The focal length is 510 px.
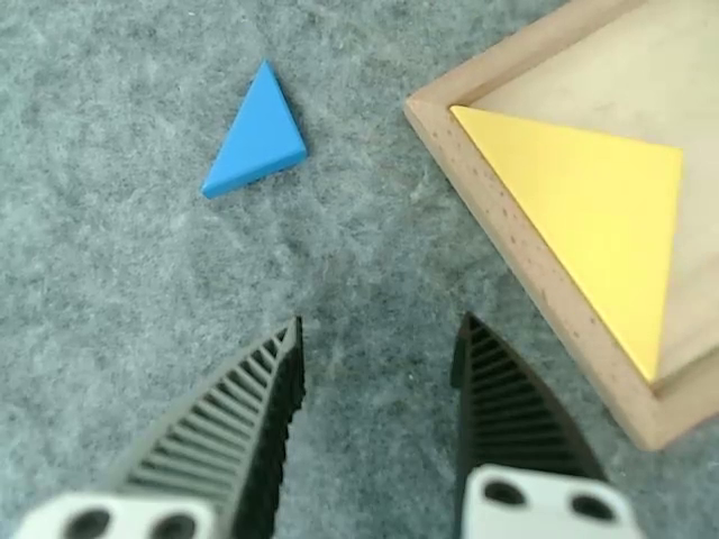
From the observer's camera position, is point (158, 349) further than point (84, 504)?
Yes

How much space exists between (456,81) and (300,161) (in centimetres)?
5.2

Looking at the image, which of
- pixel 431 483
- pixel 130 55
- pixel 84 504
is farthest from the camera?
pixel 130 55

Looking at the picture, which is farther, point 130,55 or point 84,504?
point 130,55

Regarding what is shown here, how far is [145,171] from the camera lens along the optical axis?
6.22 inches

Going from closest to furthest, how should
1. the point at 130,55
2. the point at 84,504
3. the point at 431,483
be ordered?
the point at 84,504
the point at 431,483
the point at 130,55

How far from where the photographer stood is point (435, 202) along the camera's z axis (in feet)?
0.49

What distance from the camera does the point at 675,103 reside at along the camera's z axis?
0.15 metres

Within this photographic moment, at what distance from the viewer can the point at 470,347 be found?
112 mm

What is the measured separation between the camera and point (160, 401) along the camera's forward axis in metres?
0.14

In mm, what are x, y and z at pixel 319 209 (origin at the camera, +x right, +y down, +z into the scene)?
(-8, -16, 152)

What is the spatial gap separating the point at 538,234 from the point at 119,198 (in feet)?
0.41

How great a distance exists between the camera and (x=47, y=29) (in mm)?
169

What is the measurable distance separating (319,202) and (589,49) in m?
0.09

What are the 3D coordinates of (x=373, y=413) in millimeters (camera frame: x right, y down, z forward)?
(7, 42, 142)

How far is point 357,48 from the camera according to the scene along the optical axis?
0.16 meters

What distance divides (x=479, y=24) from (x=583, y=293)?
8.8cm

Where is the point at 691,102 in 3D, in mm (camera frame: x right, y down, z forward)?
(99, -46, 147)

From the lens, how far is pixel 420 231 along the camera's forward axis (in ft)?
0.49

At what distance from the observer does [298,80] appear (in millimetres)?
159

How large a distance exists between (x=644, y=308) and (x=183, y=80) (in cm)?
15.0

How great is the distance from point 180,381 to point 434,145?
0.327 ft
